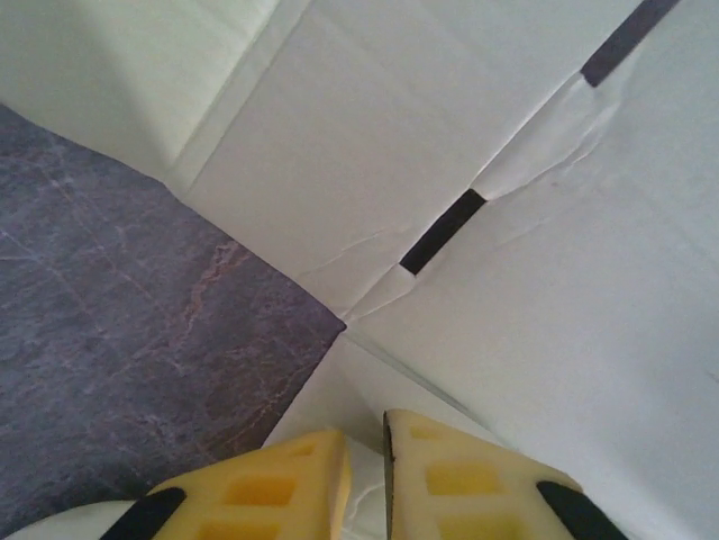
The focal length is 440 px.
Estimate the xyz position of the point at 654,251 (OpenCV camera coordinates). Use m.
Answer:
(0.066, -0.004, 0.097)

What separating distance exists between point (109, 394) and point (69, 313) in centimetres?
1.8

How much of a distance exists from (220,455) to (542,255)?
0.08 m

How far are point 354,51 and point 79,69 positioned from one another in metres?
0.05

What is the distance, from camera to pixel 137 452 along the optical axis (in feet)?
0.29

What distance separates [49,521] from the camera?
0.08 metres

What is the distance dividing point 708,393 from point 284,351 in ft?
0.33

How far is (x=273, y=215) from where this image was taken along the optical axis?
3.47 inches

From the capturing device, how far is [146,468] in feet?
0.29

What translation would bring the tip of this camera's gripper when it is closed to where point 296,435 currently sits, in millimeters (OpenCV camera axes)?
(-14, 0, 0)

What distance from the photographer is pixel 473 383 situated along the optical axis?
0.10 meters

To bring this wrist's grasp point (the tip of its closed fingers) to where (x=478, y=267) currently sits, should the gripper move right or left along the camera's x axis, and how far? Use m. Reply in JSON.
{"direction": "right", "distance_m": 0.025}

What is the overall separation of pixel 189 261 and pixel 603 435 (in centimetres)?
10.1

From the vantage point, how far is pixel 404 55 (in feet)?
0.28

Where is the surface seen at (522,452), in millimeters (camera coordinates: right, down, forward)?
(39, 42, 102)

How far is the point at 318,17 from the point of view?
8.2 centimetres

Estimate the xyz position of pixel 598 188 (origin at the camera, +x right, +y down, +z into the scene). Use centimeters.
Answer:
(5.1, -1.7, 9.2)

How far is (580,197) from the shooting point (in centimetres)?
9.2

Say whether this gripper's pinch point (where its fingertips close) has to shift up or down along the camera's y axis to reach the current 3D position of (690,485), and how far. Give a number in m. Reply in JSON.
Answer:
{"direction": "down", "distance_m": 0.019}

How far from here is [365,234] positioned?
9.0cm

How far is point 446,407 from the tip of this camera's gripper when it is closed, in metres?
0.02

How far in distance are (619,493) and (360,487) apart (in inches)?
2.55
